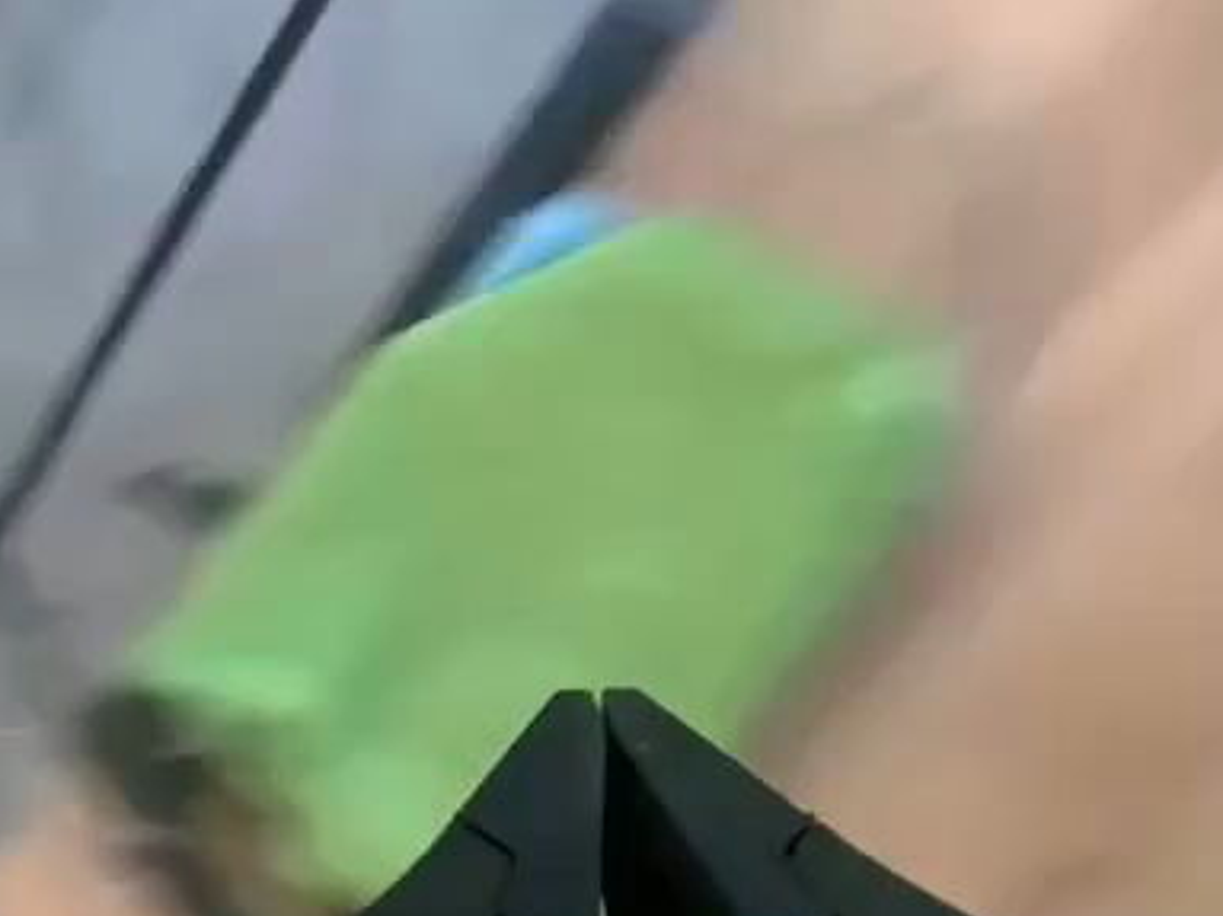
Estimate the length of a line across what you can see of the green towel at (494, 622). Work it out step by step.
True size ≈ 21.9 cm
Endpoints: (284, 875), (788, 269)
Size in the image = √((788 − 284)² + (875 − 269)²) = 788 px
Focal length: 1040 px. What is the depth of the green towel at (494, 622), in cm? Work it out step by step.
Depth = focal length × true size / size in the image = 1040 × 21.9 / 788 = 28.9 cm
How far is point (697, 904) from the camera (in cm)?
6.7
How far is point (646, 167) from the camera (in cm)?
31.2
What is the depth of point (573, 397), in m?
0.272
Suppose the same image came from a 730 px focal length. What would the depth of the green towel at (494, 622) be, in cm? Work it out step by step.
Depth = focal length × true size / size in the image = 730 × 21.9 / 788 = 20.3 cm
